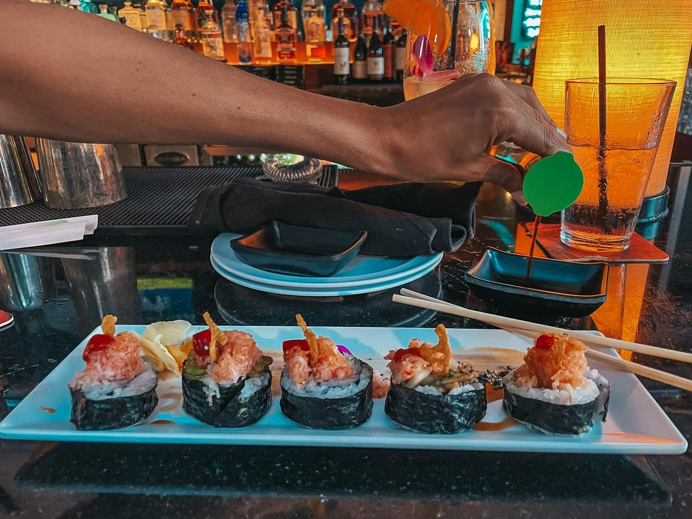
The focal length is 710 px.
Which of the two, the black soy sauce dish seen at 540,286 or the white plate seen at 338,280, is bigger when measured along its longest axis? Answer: The white plate
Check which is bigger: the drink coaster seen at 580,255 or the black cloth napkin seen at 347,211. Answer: The black cloth napkin
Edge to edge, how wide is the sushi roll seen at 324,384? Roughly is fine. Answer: ~0.05 metres
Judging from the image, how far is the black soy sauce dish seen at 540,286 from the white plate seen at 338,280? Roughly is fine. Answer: ~0.14 metres
